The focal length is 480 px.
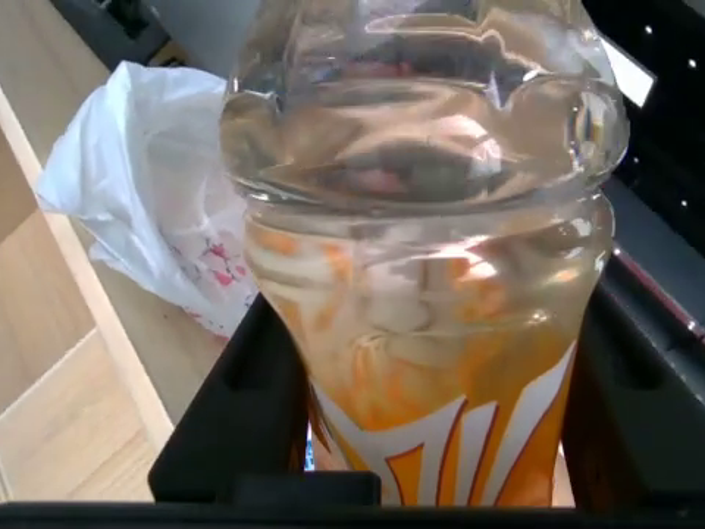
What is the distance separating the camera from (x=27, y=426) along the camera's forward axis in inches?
13.78

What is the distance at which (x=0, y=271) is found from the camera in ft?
4.072

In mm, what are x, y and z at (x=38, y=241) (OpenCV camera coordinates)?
(-750, -55, 1213)

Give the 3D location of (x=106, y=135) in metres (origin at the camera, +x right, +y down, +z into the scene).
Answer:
(-0.178, -0.094, 0.364)

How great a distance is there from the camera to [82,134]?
1.157 ft

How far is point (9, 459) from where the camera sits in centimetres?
35.2

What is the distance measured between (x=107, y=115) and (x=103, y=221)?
0.090 m

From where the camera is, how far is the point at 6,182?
1121 millimetres

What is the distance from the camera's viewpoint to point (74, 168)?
1.119 ft

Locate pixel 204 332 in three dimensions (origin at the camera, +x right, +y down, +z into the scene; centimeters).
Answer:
(-12.7, 5.9, 42.7)

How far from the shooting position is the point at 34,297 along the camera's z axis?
3.862 feet

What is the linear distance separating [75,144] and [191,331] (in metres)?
0.162

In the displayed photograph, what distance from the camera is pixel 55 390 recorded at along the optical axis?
13.74 inches

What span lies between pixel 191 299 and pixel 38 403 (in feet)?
0.401

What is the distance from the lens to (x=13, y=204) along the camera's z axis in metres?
1.169
